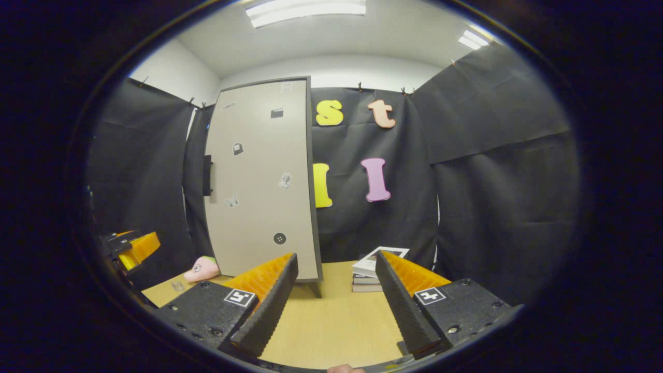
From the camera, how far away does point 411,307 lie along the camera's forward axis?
0.061m

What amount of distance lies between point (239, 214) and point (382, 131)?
3.280 feet

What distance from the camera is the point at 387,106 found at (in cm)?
102.8

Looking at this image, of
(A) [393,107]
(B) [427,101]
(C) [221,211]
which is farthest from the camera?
(A) [393,107]

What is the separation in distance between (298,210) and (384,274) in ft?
1.242

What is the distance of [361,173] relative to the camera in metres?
0.994

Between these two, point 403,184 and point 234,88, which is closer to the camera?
point 234,88

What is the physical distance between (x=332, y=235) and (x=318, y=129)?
0.766m

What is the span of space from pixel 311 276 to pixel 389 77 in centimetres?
168.8

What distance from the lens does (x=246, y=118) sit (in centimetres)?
45.5

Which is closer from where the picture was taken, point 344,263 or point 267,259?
point 267,259

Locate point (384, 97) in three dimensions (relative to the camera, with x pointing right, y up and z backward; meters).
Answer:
(0.397, 0.816, -1.051)

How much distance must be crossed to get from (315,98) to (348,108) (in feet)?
0.868

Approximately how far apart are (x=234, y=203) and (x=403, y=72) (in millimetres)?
1776

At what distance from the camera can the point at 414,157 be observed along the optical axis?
38.89 inches

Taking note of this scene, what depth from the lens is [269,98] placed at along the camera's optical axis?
0.470 metres

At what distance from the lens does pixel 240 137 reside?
1.474ft

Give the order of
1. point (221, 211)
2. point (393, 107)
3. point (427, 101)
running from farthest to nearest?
point (393, 107) > point (427, 101) > point (221, 211)

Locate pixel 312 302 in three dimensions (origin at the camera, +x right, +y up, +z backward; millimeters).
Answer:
(-85, -512, -518)

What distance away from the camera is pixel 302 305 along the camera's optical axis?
49.3 centimetres

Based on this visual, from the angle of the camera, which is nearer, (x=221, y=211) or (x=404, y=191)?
(x=221, y=211)

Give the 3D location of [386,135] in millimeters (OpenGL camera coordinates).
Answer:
(354, 412, -1016)

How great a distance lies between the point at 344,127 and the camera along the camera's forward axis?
3.375ft
